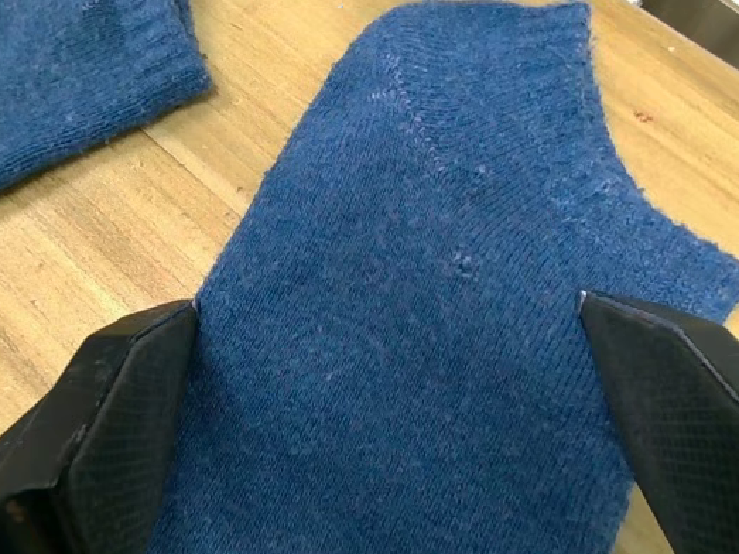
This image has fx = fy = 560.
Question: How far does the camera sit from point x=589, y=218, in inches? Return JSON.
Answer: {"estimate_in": 4.4}

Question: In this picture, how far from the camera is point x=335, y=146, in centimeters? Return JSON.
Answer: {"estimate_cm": 11.2}

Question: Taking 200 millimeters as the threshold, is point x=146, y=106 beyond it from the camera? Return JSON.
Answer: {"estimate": false}

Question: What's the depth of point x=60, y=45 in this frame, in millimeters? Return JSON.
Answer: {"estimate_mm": 122}

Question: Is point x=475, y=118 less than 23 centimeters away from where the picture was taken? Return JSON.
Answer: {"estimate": true}

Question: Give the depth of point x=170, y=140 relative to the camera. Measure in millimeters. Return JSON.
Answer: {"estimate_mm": 125}

